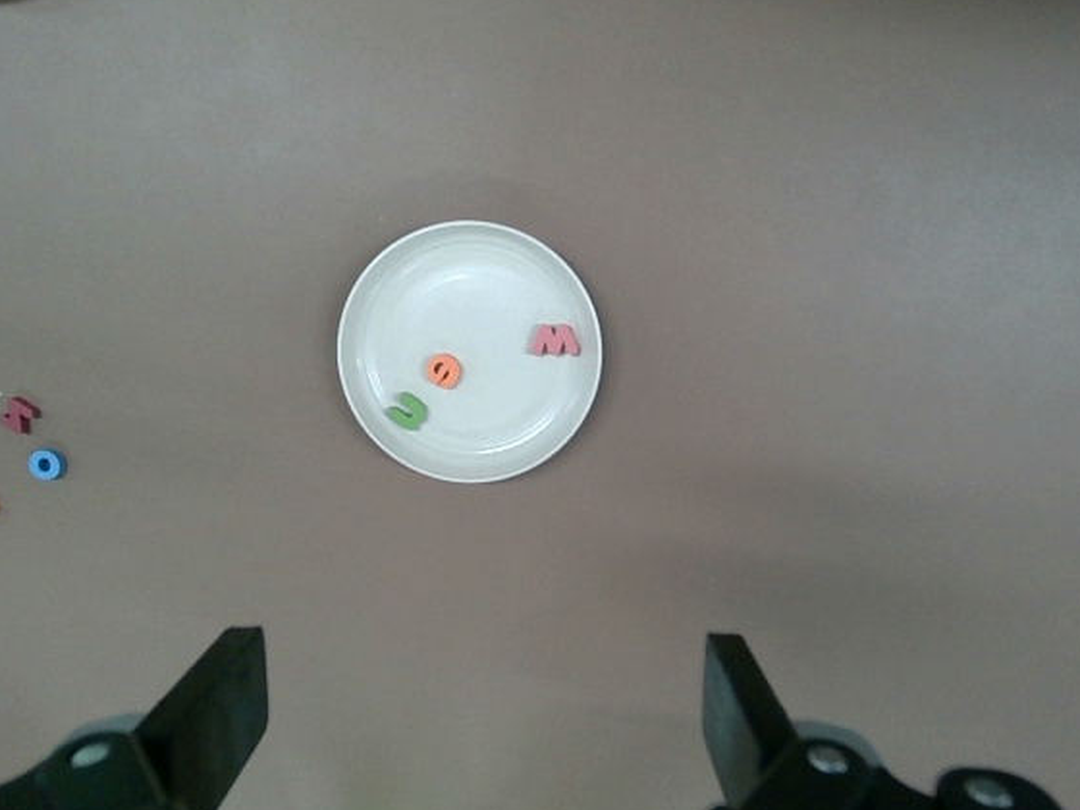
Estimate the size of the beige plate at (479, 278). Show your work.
Physical span ≈ 20.1 cm
Edge pixels: (336, 351), (602, 351)
Span in the image = 602 - 336 = 266 px
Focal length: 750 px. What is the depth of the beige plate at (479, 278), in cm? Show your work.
Depth = focal length · physical span / span in the image = 750 · 20.1 / 266 = 56.7 cm
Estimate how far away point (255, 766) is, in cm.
64.9
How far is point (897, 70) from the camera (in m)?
0.548
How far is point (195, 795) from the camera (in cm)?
11.9
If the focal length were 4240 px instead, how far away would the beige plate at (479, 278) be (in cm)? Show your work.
Depth = focal length · physical span / span in the image = 4240 · 20.1 / 266 = 320.4 cm
